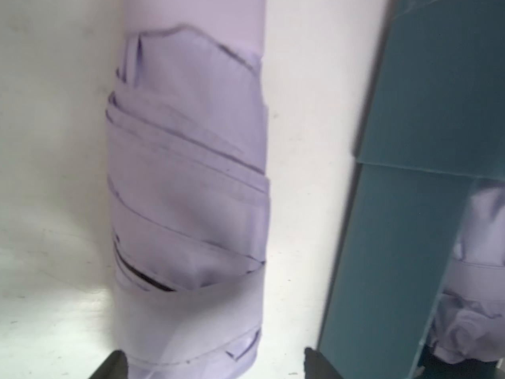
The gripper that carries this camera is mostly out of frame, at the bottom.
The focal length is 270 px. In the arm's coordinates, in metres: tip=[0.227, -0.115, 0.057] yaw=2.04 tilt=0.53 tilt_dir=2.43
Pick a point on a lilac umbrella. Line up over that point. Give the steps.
Lilac umbrella: pixel (200, 226)
Where the gripper would land: (209, 346)
Error right in the picture ~ 0.000 m
Error up in the picture ~ 0.044 m
Picture right, in the arm's axes = (cos(yaw), sin(yaw)) = (cos(2.04), sin(2.04)) = (-0.452, 0.892)
Picture up, in the arm's axes = (-sin(yaw), cos(yaw)) = (-0.892, -0.452)
Move = error right * picture right + error up * picture up = 0.000 * (-0.452, 0.892) + 0.044 * (-0.892, -0.452) = (-0.039, -0.020) m
New position = tip + move = (0.227, -0.115) + (-0.039, -0.020) = (0.188, -0.135) m
Length of the move = sqrt((-0.039)**2 + (-0.020)**2) = 0.044 m
Lined up already (within 0.02 m)? 0.044 >= 0.02, so no
